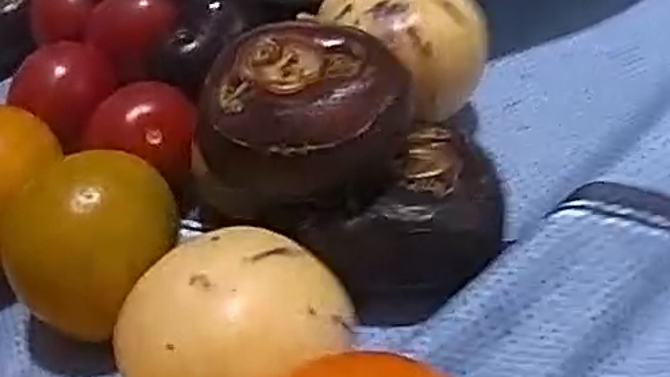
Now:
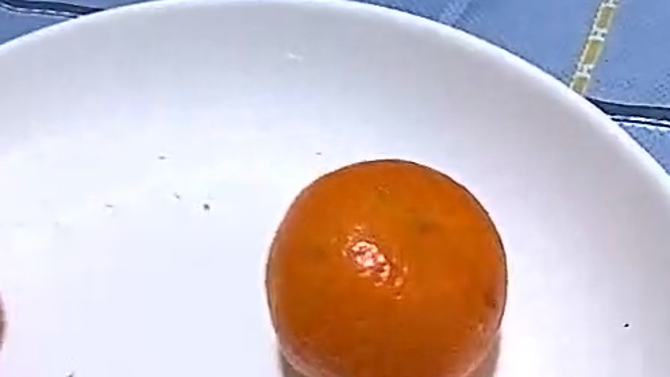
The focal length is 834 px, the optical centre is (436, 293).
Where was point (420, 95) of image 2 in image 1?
out of view
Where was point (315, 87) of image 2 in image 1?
out of view
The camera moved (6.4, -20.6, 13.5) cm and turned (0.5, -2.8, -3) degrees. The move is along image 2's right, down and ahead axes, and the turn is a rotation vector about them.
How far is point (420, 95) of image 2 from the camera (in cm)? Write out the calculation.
Same point in image 1: out of view, so can't triangulate
Depth: about 19.4 cm
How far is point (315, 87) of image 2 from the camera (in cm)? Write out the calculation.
Same point in image 1: out of view, so can't triangulate
Depth: about 20.4 cm
